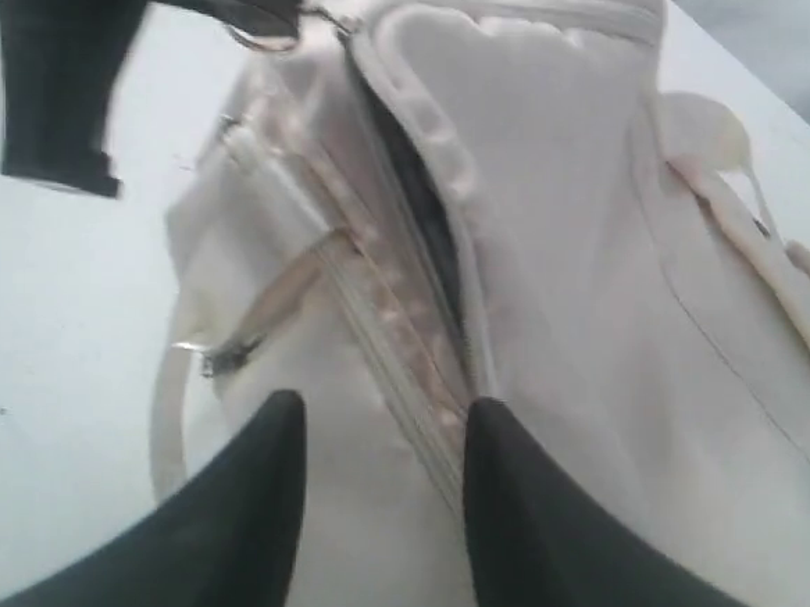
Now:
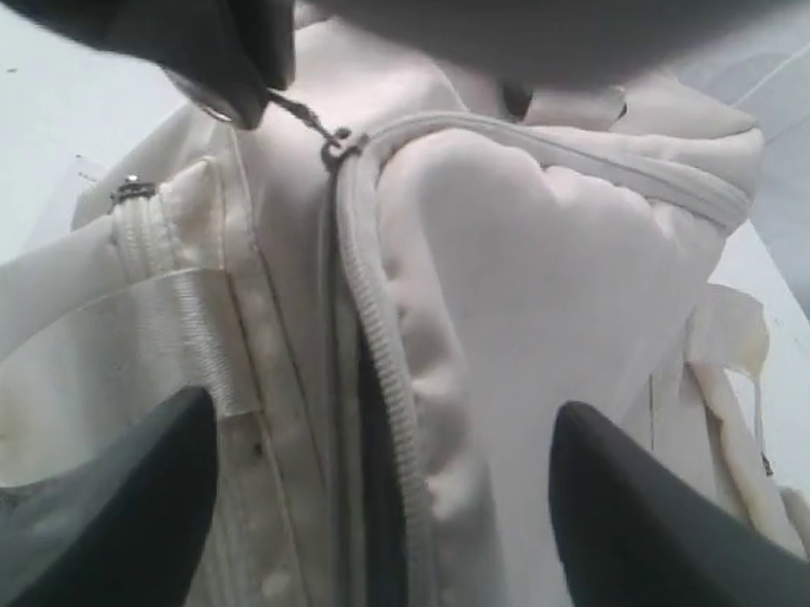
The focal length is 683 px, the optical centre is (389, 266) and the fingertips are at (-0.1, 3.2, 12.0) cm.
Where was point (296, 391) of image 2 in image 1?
[364, 208]
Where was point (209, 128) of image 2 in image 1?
[260, 75]
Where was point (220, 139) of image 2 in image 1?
[270, 80]
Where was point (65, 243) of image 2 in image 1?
[203, 173]
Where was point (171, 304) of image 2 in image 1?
[275, 180]
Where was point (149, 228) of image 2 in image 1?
[248, 141]
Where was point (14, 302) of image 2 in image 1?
[183, 223]
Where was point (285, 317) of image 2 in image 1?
[345, 171]
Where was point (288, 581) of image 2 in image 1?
[396, 314]
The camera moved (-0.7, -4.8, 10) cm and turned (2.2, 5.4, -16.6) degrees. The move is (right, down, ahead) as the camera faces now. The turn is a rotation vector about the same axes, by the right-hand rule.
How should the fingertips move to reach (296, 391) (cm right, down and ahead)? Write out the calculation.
Same point in image 1: (364, 208)
Lens distortion: small
Corrected for the turn = (364, 208) rotated by (-2.2, -5.4, 16.6) degrees = (314, 220)
Disparity in y = 220 - 391 = -171 px
Pixels from centre = 220 - 266 = -46 px
Depth = (focal length · move down - pixels from centre · move ahead) / disparity = (683 · (-4.8) - (-46) · 10) / (-171) = (-3278.4 - (-460)) / (-171) = -2818.4 / (-171) = 16.5 cm
Right of the camera = (x - centre x) · depth / focal length = (296 - 389) · 16.5 / 683 = -2.2 cm
Down from the camera = (y - centre y) · depth / focal length = (391 - 266) · 16.5 / 683 = 3.0 cm
Offset = (right, down, depth) - fingertips = (-2.2, 3.0, 16.5) - (-0.1, 3.2, 12.0) = (-2.1, -0.2, 4.5) cm
Between the fingers? no
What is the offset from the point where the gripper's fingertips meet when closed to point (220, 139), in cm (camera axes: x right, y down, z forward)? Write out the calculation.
Same point in image 1: (270, 80)
Lens distortion: small
Corrected for the turn = (270, 80) rotated by (-2.2, -5.4, 16.6) degrees = (260, 69)
Disparity in y = 69 - 139 = -70 px
Pixels from centre = 69 - 266 = -197 px
Depth = (focal length · move down - pixels from centre · move ahead) / disparity = (683 · (-4.8) - (-197) · 10) / (-70) = (-3278.4 - (-1970)) / (-70) = -1308.4 / (-70) = 18.7 cm
Right of the camera = (x - centre x) · depth / focal length = (220 - 389) · 18.7 / 683 = -4.6 cm
Down from the camera = (y - centre y) · depth / focal length = (139 - 266) · 18.7 / 683 = -3.5 cm
Offset = (right, down, depth) - fingertips = (-4.6, -3.5, 18.7) - (-0.1, 3.2, 12.0) = (-4.5, -6.7, 6.7) cm
Between the fingers? no
